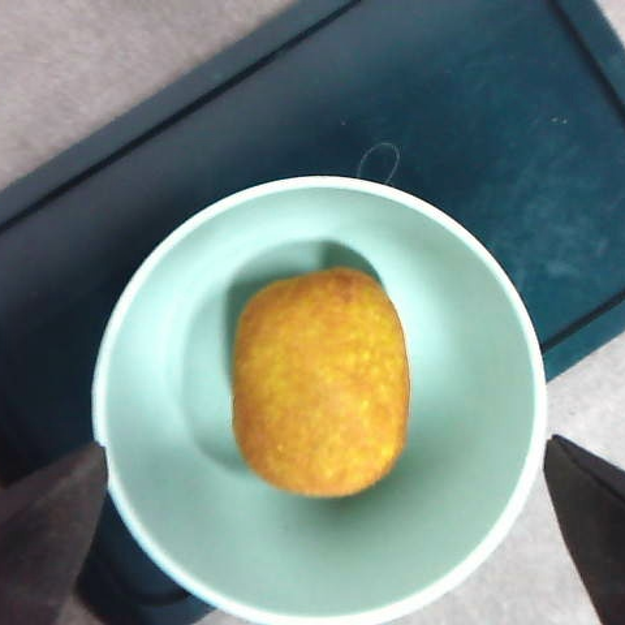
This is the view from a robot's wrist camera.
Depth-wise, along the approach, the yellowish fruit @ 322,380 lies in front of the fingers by 4.6 centimetres.
